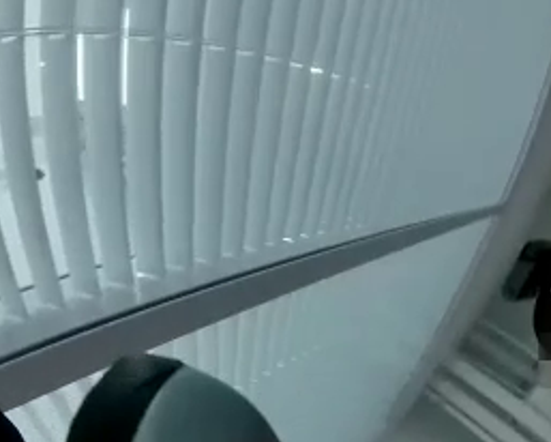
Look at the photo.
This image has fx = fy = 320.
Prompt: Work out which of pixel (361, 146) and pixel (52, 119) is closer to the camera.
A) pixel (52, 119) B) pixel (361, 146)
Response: A

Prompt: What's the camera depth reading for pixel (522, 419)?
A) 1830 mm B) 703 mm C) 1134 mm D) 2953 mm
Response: C

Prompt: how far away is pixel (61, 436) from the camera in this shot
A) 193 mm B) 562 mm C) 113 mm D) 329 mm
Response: A

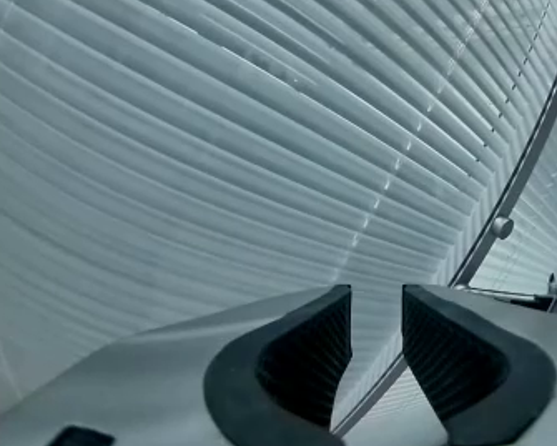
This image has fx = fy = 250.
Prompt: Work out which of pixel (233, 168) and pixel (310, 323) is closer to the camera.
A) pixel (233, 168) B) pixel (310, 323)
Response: B

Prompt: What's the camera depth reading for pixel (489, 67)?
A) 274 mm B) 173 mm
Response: B

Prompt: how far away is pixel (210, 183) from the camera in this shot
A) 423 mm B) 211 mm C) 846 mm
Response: B

